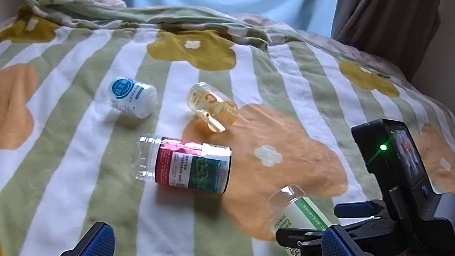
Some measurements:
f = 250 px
Given the white bottle and the cup, the farther one from the lens is the white bottle.
To fit around the white bottle, the fingers should spread 6cm.
